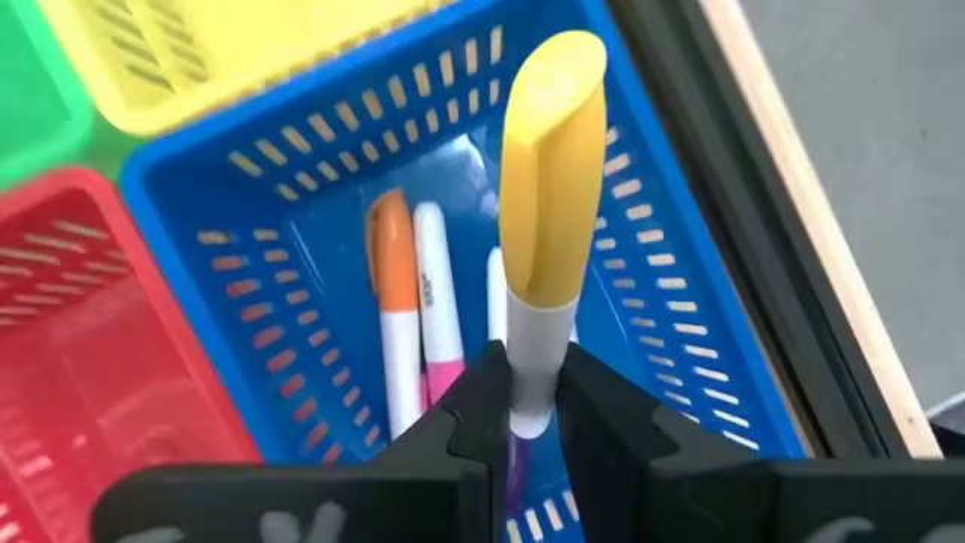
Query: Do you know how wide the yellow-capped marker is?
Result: From the image, the width of the yellow-capped marker is estimated at 1.3 cm.
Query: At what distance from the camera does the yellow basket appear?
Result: The z-distance from the camera to the yellow basket is 13.5 cm.
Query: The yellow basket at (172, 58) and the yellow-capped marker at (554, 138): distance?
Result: The distance from the yellow basket at (172, 58) to the yellow-capped marker at (554, 138) is 13.0 cm.
